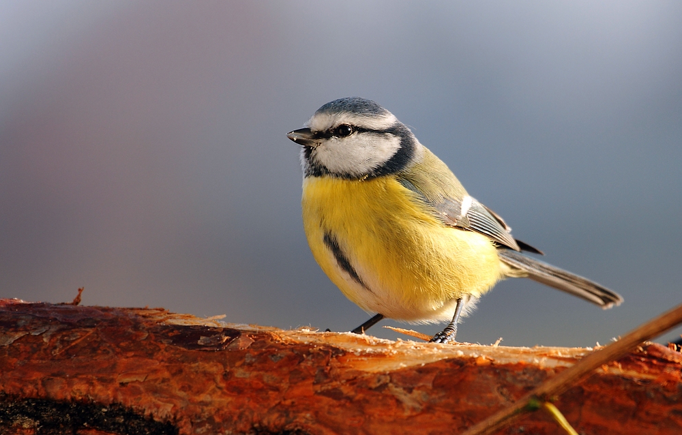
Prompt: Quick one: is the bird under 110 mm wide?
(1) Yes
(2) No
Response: (1)

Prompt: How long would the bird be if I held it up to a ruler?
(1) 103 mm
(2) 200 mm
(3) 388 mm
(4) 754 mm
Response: (1)

